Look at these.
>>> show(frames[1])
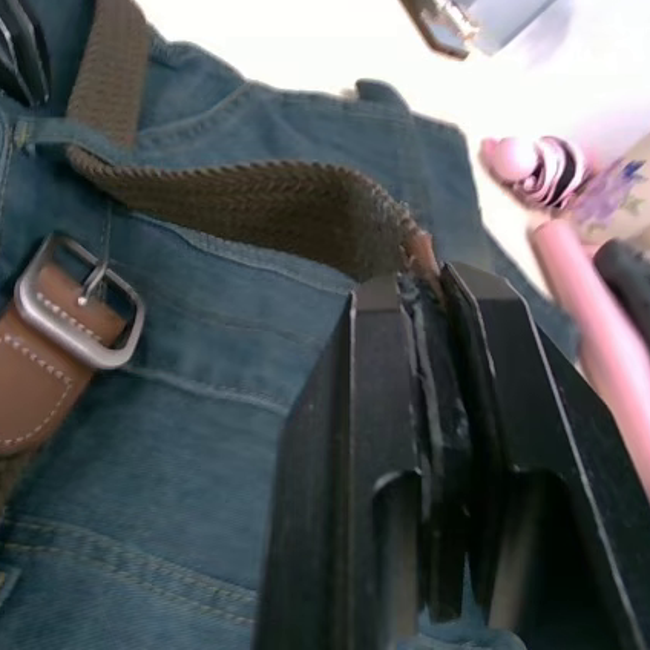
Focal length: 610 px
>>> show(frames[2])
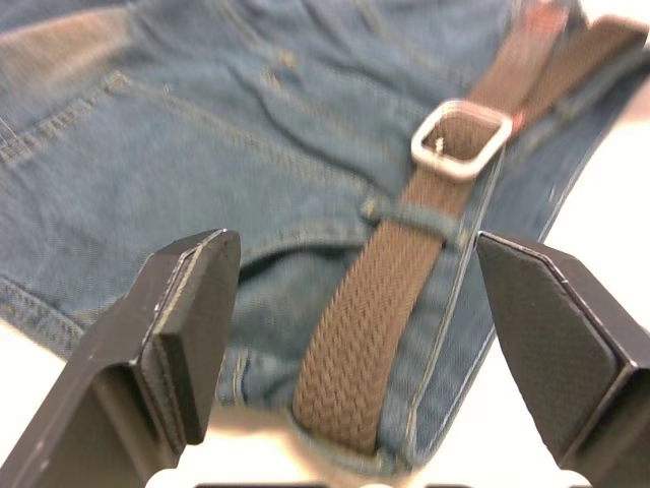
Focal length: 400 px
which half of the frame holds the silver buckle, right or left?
Right.
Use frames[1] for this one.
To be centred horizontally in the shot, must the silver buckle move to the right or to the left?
Right.
